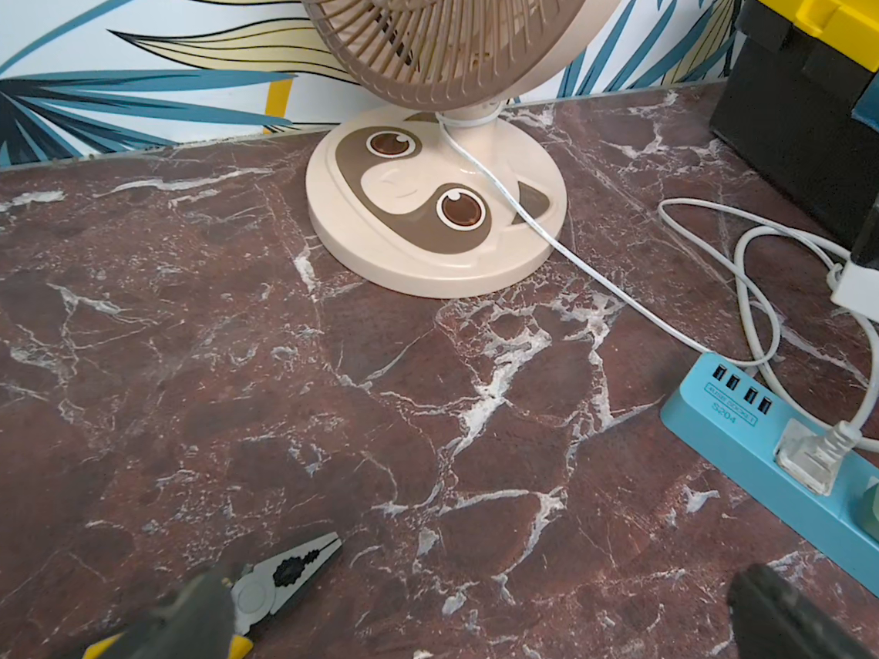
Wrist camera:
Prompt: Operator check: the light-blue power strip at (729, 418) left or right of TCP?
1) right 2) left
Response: 1)

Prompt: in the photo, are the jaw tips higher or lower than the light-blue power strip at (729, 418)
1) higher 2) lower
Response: 2)

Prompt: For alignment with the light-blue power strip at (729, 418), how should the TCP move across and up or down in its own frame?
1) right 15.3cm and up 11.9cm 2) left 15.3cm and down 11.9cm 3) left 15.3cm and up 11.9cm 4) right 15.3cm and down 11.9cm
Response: 4)

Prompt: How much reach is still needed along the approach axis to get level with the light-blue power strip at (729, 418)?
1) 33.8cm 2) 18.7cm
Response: 2)

